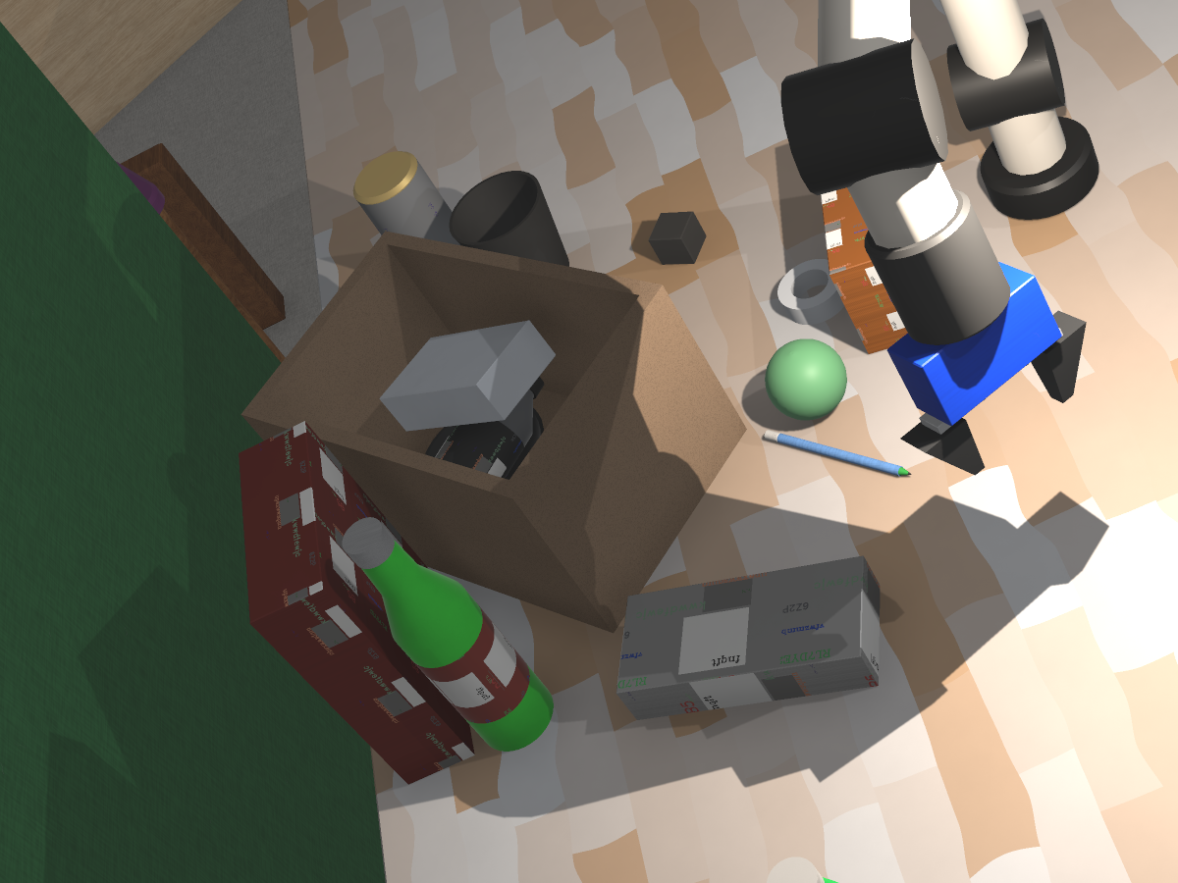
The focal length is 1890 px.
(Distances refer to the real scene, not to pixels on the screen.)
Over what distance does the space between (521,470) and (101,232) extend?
3.889 ft

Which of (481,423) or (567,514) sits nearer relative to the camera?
(567,514)

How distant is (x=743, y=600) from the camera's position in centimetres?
132.4

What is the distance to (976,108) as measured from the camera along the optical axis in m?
1.42

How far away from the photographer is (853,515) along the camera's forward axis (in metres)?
1.38

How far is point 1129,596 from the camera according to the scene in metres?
1.24

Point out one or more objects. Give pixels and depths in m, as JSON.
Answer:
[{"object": "block", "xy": [677, 237], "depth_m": 1.613}, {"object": "cup", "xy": [503, 213], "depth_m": 1.709}]

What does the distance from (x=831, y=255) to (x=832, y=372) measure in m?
0.09

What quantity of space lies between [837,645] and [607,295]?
31.9 centimetres

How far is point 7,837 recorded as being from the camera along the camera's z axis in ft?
5.09

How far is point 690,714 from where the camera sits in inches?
52.38

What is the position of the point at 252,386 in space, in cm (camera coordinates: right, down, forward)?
(-46.2, -7.6, 259.0)

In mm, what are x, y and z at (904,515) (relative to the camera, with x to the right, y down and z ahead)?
(228, 53, 1361)

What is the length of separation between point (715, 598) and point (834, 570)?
89 millimetres

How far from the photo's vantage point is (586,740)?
1.36 metres

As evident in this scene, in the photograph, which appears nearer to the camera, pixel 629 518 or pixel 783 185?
pixel 629 518

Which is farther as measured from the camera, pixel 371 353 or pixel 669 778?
pixel 371 353

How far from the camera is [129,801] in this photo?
1.77 meters
